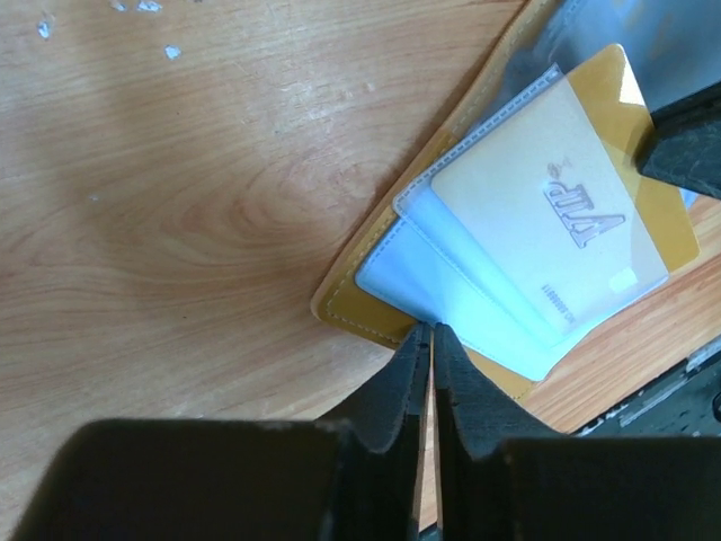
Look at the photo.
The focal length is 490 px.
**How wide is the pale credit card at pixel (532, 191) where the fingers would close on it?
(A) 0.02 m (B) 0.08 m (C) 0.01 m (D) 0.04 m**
D

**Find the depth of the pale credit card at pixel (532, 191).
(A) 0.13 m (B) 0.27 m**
A

